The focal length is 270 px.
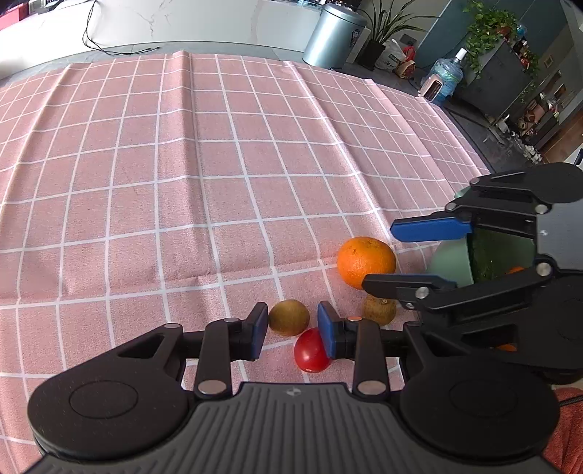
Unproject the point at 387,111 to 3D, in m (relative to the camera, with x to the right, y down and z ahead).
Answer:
(0.157, -0.218, 0.393)

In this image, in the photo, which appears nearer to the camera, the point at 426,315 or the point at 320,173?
the point at 426,315

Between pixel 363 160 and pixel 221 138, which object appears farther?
pixel 363 160

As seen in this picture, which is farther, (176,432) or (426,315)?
(426,315)

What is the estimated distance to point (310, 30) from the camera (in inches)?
49.01

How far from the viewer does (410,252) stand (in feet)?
0.80

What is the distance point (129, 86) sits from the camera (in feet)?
0.77

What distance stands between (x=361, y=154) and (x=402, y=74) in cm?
209.2

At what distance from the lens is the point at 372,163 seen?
296 millimetres

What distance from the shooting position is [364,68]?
1589 mm

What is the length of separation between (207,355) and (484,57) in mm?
2917

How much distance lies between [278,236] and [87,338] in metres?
0.15

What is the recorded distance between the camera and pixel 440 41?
65.02 inches

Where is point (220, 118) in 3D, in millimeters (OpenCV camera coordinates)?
(-73, -128, 251)

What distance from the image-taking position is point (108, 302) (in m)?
0.14

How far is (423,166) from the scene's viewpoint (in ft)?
1.12

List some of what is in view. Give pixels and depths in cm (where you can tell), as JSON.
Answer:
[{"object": "pink checked tablecloth", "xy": [182, 182], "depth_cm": 19.8}, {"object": "brown kiwi", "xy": [289, 317], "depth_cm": 15.6}, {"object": "metal bin", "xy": [333, 35], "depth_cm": 110.2}, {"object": "red tomato", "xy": [310, 352], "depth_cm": 15.1}, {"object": "pale green bowl", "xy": [450, 263], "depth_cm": 16.8}, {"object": "water bottle", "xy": [446, 74]}]

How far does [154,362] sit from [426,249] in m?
0.26
